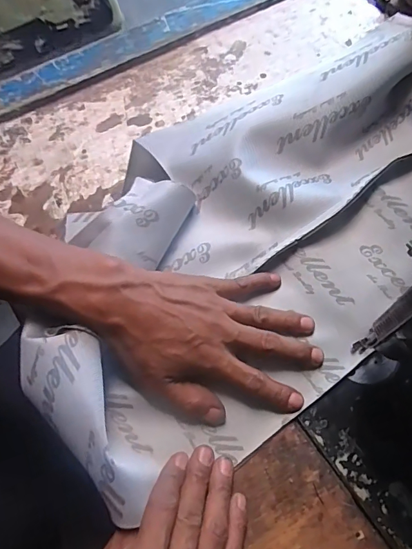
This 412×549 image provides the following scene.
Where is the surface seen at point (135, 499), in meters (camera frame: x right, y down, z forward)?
(-0.047, 0.157, 0.288)

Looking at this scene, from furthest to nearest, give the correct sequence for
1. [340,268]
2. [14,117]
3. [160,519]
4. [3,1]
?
[3,1] → [14,117] → [340,268] → [160,519]

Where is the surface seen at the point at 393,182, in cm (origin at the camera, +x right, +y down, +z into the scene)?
(20.1, -9.7, 41.5)

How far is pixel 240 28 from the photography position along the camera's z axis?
547mm

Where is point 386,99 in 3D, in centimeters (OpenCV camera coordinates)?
(20.7, -19.9, 44.9)

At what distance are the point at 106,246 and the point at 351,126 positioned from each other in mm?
289

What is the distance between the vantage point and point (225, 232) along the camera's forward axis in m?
0.415

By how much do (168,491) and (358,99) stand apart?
413mm

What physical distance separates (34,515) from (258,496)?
210 mm

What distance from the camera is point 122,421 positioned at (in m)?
0.346

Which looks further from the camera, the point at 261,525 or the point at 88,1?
the point at 88,1

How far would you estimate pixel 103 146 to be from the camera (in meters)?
0.474

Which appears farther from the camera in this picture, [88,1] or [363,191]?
[88,1]

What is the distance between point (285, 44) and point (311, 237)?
0.301 m

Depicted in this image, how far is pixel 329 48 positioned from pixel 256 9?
0.115m

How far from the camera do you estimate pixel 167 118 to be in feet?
1.604

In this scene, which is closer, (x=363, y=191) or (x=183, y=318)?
(x=183, y=318)

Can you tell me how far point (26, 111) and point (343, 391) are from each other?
0.455 meters

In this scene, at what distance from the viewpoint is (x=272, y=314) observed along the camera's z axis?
1.178ft

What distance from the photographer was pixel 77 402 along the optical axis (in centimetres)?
29.8

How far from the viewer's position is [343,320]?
1.199 ft

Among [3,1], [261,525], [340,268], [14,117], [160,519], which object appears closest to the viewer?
[160,519]

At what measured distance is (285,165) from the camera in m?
0.433
